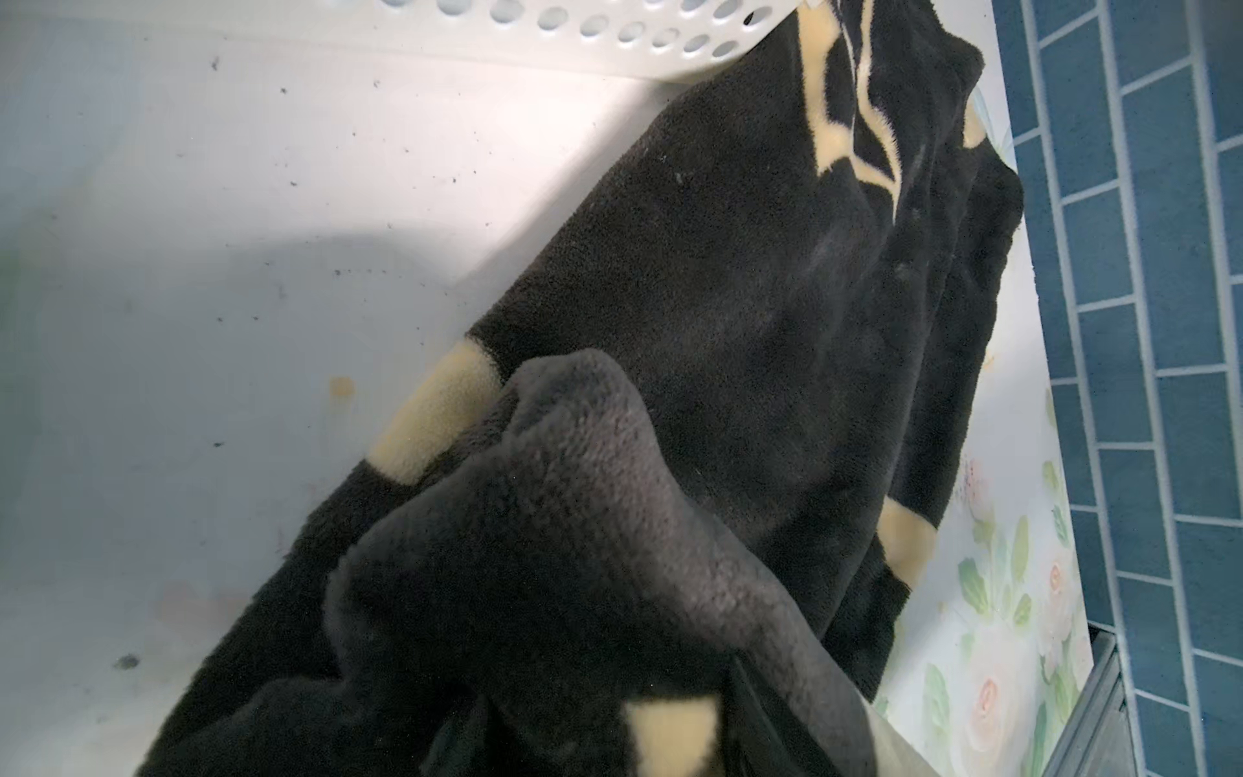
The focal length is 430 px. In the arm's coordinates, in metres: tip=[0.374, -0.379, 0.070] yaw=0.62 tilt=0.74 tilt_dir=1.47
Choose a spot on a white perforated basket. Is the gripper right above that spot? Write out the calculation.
White perforated basket: pixel (649, 39)
Going straight down, the gripper lands at: (613, 648)
Offset right in the image ≈ 0.025 m
Offset up in the image ≈ 0.157 m
Image right, in the arm's axes = (cos(yaw), sin(yaw)) = (cos(0.62), sin(0.62)) = (0.814, 0.581)
Image up, in the arm's axes = (-sin(yaw), cos(yaw)) = (-0.581, 0.814)
Move = offset right × image right + offset up × image up = 0.025 × (0.814, 0.581) + 0.157 × (-0.581, 0.814) = (-0.071, 0.142) m
New position = tip + move = (0.374, -0.379) + (-0.071, 0.142) = (0.303, -0.237) m
Length of the move = √((-0.071)² + 0.142²) = 0.159 m
Lined up (within 0.02 m)? 0.159 ≥ 0.02, so no
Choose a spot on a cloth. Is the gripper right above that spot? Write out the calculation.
Cloth: pixel (709, 462)
Going straight down, the gripper lands at: (613, 648)
Offset right in the image ≈ 0.057 m
Offset up in the image ≈ 0.034 m
Image right, in the arm's axes = (cos(yaw), sin(yaw)) = (cos(0.62), sin(0.62)) = (0.814, 0.581)
Image up, in the arm's axes = (-sin(yaw), cos(yaw)) = (-0.581, 0.814)
Move = offset right × image right + offset up × image up = 0.057 × (0.814, 0.581) + 0.034 × (-0.581, 0.814) = (0.027, 0.061) m
New position = tip + move = (0.374, -0.379) + (0.027, 0.061) = (0.401, -0.318) m
Length of the move = √(0.027² + 0.061²) = 0.067 m
Lined up (within 0.02 m)? 0.067 ≥ 0.02, so no
